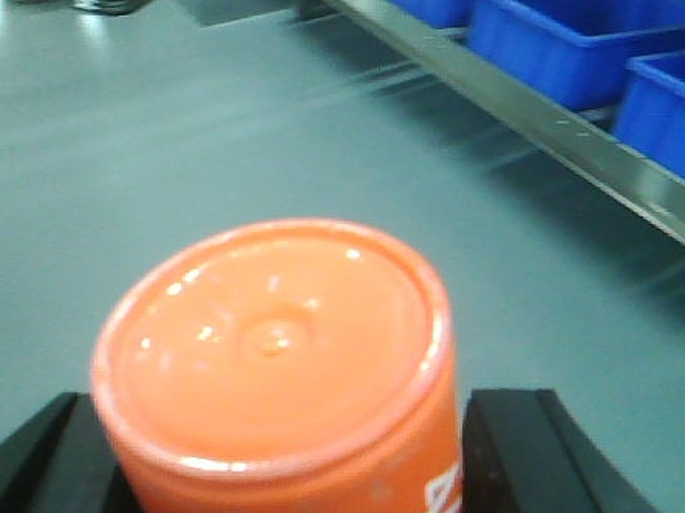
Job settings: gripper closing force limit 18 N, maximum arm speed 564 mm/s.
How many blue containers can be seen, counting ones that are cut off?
Three
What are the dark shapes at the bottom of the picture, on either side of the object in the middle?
Gripper fingers
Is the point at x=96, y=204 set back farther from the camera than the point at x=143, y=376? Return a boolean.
True
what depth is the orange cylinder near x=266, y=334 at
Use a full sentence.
From the lens, the orange cylinder near x=266, y=334 is about 4.3 in away.
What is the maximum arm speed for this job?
564 mm/s
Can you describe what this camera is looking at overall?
A shiny orange object with a round top fills the lower part of the view, with dark gripper parts on either side of it. Behind it is a smooth grey-green floor, with blue plastic containers on a metal-edged rack at the upper right.
